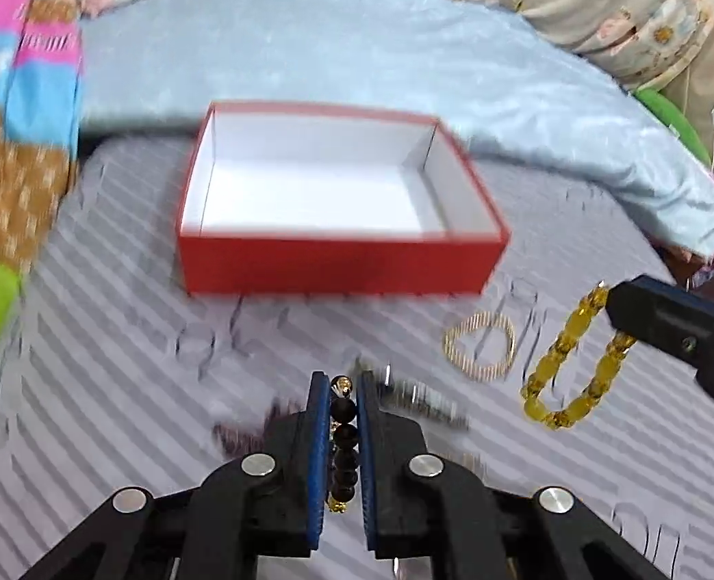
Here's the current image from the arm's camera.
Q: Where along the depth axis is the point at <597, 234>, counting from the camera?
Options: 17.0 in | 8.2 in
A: 17.0 in
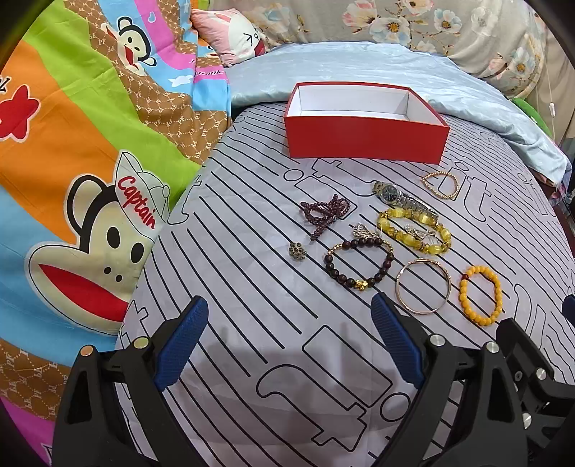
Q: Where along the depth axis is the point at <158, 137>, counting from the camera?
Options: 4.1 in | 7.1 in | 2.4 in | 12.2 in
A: 12.2 in
